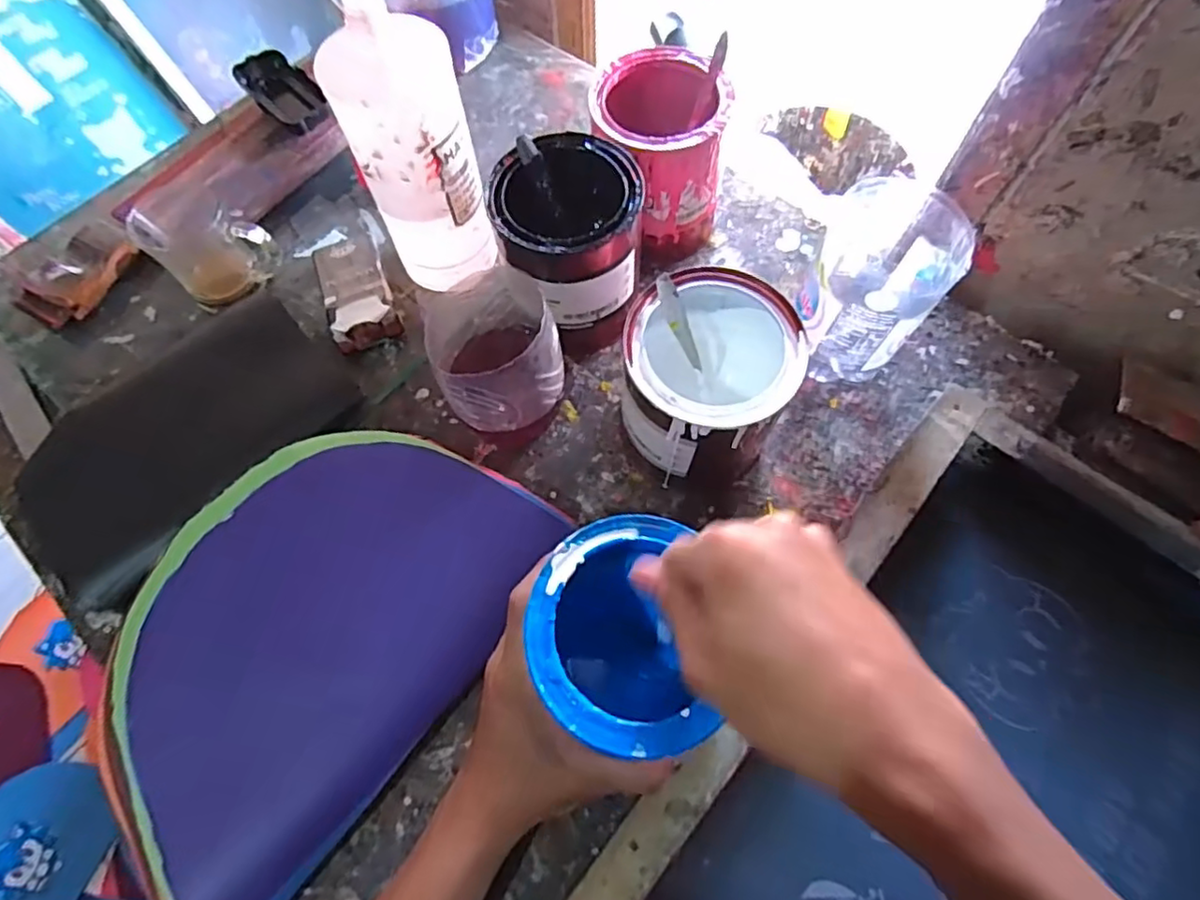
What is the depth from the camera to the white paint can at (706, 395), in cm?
45.3
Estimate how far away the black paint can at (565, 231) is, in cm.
50.5
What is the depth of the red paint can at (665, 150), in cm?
54.5
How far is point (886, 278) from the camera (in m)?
0.435
